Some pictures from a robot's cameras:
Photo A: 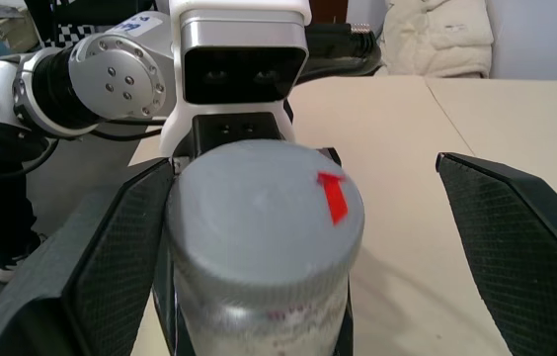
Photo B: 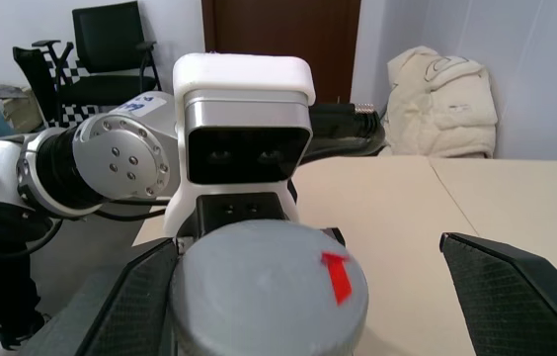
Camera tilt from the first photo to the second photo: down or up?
up

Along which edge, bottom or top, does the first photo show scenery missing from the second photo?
bottom

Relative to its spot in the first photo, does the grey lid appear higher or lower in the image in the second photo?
lower

